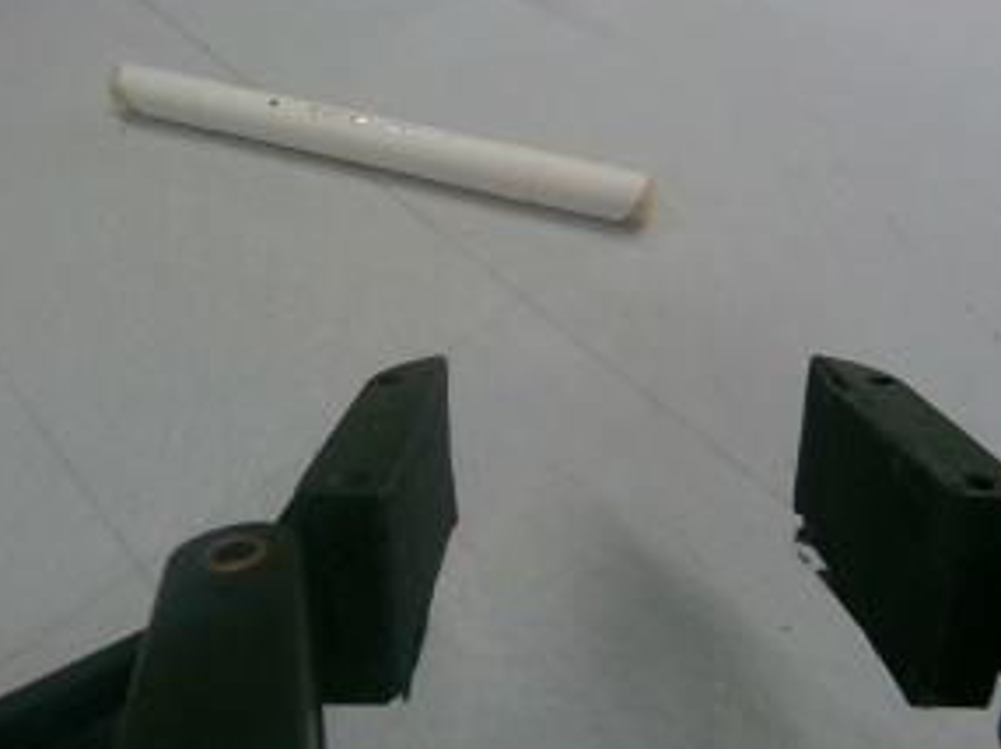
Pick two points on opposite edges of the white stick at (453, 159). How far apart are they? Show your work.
True size ≈ 14.5 cm
Edge pixels: (108, 84), (649, 202)
Size in the image = sqrt((649 - 108)^2 + (202 - 84)^2) = 554 px
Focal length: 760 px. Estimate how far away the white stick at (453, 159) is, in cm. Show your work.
Distance from the camera = focal length * true size / size in the image = 760 * 14.5 / 554 = 19.9 cm
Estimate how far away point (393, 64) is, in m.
0.225
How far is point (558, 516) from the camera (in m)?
0.141
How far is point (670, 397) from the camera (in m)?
0.158
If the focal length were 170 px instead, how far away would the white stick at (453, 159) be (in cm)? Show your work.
Distance from the camera = focal length * true size / size in the image = 170 * 14.5 / 554 = 4.4 cm
